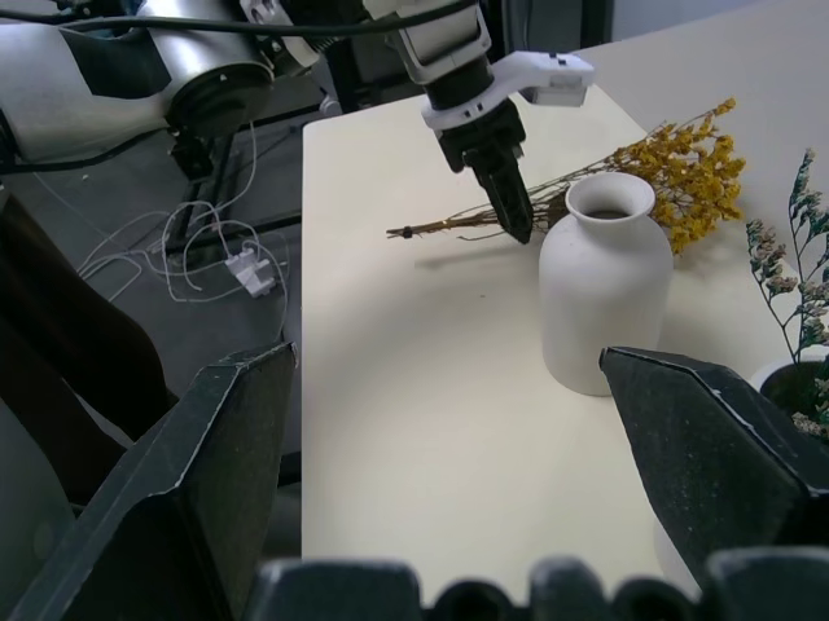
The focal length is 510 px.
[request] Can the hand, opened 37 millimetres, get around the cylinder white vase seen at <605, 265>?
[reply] No.
